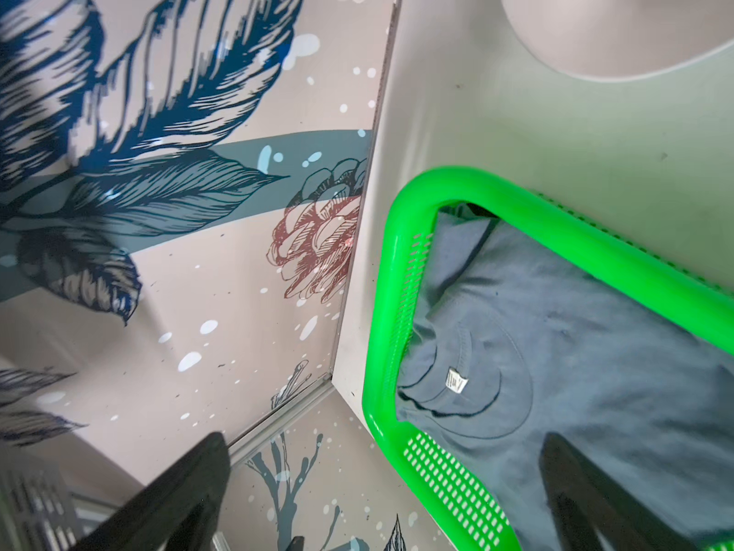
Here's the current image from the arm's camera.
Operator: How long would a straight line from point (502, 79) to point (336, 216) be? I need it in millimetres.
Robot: About 252 mm.
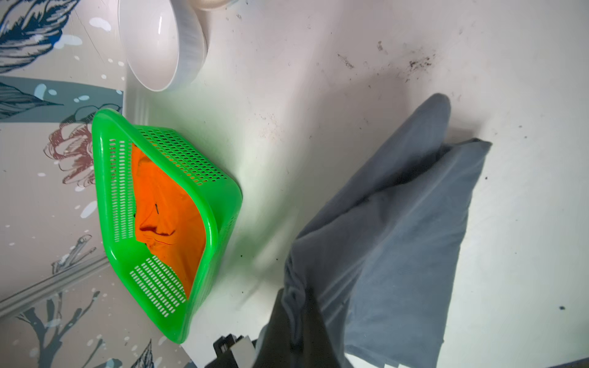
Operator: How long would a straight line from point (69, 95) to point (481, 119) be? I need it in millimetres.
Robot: About 637 mm.
